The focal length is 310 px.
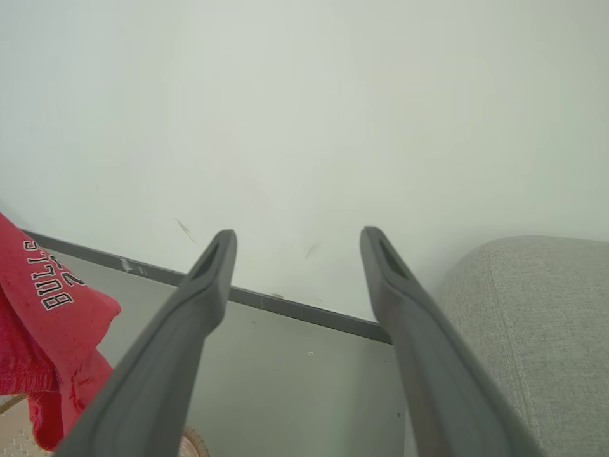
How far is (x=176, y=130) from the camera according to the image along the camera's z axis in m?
0.468

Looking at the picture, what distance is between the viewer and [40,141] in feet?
1.892

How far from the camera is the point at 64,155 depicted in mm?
578

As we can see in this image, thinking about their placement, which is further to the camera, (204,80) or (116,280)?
(116,280)

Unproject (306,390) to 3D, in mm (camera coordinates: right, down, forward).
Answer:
(3, 271, 527)

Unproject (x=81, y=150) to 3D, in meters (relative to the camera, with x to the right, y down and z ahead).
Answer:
(-0.420, -0.147, 0.554)

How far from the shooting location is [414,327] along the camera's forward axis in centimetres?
6.9

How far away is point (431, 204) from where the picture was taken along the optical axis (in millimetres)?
411

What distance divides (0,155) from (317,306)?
2.567 ft

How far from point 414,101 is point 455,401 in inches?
13.89

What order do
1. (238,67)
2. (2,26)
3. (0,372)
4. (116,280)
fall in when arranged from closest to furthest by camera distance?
(0,372) → (238,67) → (2,26) → (116,280)

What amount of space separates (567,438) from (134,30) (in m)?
0.577

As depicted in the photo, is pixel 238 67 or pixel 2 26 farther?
pixel 2 26

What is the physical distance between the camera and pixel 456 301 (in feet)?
1.061

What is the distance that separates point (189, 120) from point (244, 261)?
0.266 meters

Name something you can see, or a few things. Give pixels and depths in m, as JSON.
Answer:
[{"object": "dark baseboard", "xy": [288, 304], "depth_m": 0.614}, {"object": "hanging garment", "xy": [14, 299], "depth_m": 0.207}]

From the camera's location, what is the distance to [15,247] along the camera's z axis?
0.212 m

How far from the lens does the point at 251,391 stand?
0.522m
